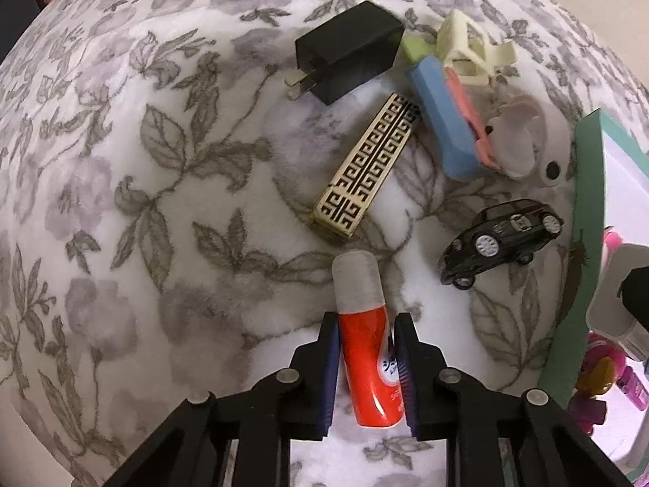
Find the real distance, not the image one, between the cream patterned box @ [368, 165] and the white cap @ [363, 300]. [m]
0.061
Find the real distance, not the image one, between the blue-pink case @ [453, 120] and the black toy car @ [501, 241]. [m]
0.063
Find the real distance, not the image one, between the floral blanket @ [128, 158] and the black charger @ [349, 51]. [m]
0.134
